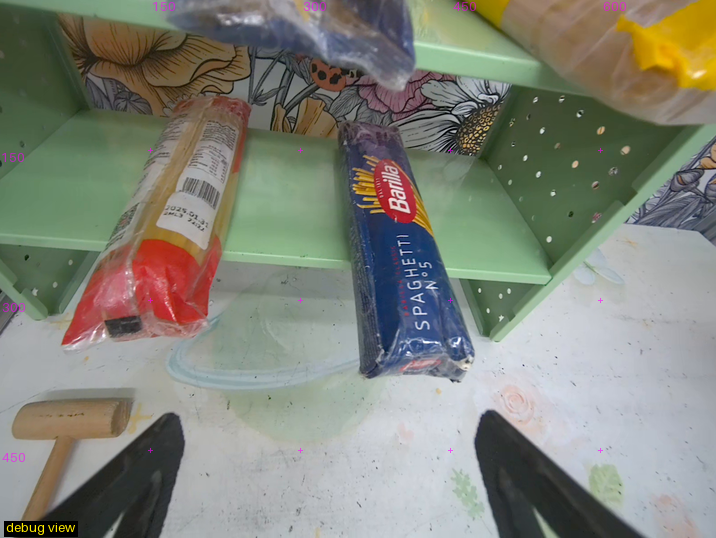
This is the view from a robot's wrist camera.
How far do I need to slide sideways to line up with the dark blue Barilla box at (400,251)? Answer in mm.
right by 50
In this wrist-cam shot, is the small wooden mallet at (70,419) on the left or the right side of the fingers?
left
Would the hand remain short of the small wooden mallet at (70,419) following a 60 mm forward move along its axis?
Yes.
